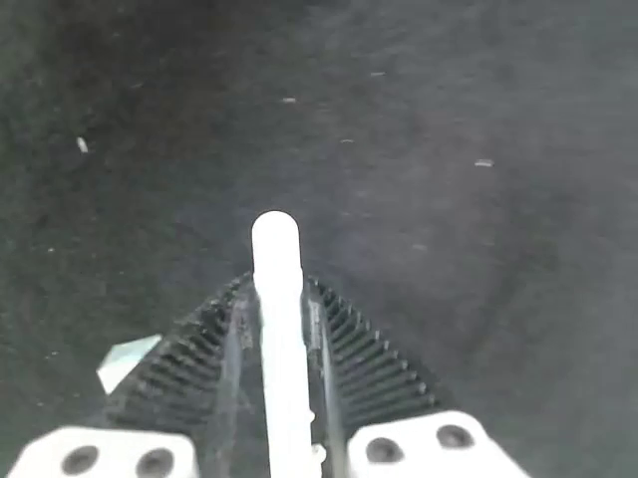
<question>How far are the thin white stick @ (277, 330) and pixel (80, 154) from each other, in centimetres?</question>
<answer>7.8</answer>
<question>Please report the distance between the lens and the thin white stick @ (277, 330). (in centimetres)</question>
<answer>12.9</answer>
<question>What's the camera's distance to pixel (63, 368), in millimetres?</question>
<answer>150</answer>
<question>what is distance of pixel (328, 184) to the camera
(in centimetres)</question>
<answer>14.4</answer>
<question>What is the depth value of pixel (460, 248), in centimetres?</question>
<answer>15.4</answer>
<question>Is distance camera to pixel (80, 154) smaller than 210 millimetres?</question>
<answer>yes</answer>
